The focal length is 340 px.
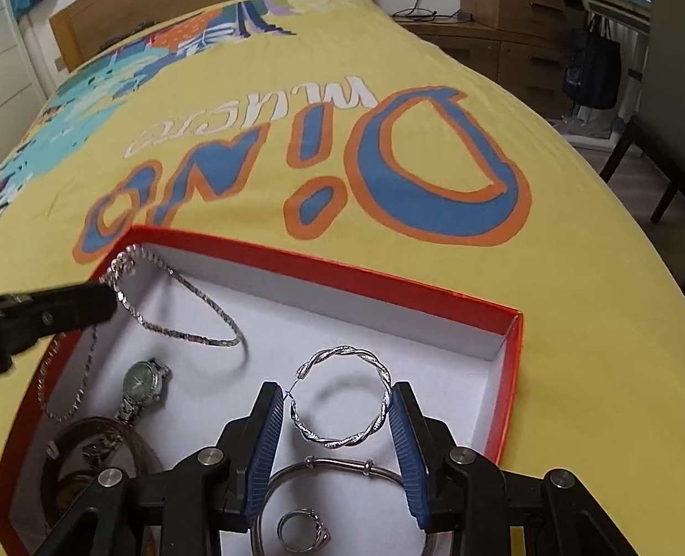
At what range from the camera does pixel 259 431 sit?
86 millimetres

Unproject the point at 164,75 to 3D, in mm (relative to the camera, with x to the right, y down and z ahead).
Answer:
(-386, -457, 582)

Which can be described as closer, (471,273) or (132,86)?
(471,273)

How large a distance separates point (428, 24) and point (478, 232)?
4.353 ft

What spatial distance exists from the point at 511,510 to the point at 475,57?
4.990 ft

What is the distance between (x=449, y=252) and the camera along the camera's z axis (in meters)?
0.170

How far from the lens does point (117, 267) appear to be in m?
0.162

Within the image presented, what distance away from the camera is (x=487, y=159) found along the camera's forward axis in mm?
225

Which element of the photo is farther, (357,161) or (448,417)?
(357,161)

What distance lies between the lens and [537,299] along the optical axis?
15.0 cm

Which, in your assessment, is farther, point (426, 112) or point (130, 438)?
point (426, 112)

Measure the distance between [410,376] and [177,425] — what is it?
10.7 centimetres

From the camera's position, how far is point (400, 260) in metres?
0.168

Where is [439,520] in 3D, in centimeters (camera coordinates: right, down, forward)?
(2.2, 5.2, 5.8)

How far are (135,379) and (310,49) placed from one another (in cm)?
59.5

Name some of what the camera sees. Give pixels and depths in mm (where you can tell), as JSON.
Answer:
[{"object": "red box", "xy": [510, 369], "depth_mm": 100}, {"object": "twisted hoop", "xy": [386, 377]}, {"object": "bed", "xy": [577, 313], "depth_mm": 143}]

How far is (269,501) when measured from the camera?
0.110 meters

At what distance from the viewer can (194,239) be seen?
15.7 cm
